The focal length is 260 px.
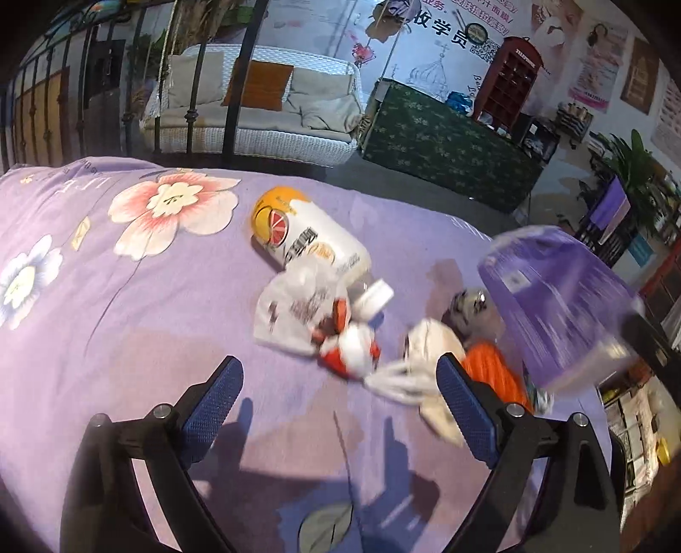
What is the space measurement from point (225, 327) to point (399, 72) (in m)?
2.591

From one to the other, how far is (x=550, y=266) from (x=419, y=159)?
7.173ft

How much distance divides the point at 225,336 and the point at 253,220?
11.1cm

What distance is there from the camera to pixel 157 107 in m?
0.450

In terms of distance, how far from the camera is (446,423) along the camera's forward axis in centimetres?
17.2

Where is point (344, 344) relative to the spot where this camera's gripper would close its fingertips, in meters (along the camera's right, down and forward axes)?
(0.002, 0.004, 0.038)

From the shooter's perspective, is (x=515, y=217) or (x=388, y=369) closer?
(x=388, y=369)

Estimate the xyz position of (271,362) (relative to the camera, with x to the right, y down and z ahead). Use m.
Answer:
(-0.050, 0.054, 0.175)

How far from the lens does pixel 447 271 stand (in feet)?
0.979

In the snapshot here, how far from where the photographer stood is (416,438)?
165 millimetres

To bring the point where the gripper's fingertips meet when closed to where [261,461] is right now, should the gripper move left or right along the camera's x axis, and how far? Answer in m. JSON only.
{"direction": "left", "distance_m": 0.049}

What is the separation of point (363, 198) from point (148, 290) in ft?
0.892

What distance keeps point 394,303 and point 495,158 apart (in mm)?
2569

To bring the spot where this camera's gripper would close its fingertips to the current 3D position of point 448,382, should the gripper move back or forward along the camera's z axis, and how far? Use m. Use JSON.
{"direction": "back", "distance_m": 0.033}

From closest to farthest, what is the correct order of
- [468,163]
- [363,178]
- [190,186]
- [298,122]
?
1. [190,186]
2. [298,122]
3. [363,178]
4. [468,163]

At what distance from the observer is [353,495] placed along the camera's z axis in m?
0.126

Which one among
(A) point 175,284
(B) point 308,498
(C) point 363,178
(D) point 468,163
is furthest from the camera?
(D) point 468,163

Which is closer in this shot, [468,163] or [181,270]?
[181,270]

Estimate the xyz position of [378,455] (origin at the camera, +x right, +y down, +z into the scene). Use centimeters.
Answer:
(2.4, 11.5, 15.0)

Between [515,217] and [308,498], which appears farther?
[515,217]

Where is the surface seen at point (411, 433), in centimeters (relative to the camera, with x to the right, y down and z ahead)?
(5.1, 10.9, 16.7)

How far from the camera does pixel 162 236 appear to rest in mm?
206

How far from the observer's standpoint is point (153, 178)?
0.823 feet

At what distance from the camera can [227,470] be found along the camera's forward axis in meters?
0.115

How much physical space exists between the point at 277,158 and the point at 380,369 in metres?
1.172

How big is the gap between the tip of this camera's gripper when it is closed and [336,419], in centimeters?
6.4

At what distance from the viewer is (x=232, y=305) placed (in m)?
0.194
